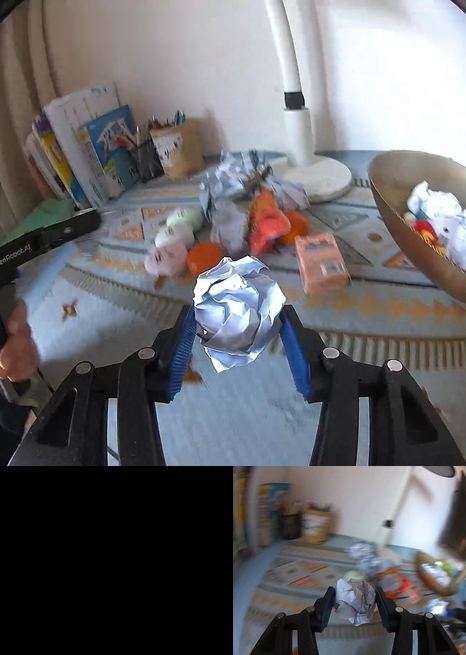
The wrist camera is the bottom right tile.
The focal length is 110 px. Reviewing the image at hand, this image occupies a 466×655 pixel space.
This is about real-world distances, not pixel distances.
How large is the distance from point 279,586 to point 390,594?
243mm

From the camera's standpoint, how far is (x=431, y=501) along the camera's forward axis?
35.8 cm

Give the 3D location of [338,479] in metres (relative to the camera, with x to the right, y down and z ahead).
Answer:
(-0.044, -0.301, 0.305)

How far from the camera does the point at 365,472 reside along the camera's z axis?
0.292 meters

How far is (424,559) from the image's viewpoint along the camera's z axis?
0.415 metres

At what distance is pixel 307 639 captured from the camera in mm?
45

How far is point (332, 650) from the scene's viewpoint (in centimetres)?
11.7

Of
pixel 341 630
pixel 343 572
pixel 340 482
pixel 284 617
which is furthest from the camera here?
pixel 340 482

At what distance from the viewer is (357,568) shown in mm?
307

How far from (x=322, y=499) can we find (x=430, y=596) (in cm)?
53.3

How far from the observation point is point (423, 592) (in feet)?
0.933

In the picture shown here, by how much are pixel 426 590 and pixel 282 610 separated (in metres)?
0.430

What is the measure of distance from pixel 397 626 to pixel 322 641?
130 millimetres

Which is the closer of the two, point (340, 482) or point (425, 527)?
point (340, 482)

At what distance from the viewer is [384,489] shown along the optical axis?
33.7 cm

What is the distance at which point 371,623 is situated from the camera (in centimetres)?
17.3

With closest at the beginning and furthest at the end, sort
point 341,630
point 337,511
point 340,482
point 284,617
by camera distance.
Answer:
1. point 284,617
2. point 341,630
3. point 340,482
4. point 337,511

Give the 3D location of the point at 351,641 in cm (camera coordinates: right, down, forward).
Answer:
(0.3, 13.4, 13.7)

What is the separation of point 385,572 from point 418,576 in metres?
0.205

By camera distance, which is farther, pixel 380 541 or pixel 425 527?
pixel 425 527

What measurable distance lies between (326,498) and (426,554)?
516 millimetres

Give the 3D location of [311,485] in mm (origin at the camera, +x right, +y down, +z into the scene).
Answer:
(-145, -281, 304)

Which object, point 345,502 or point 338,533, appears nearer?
point 345,502
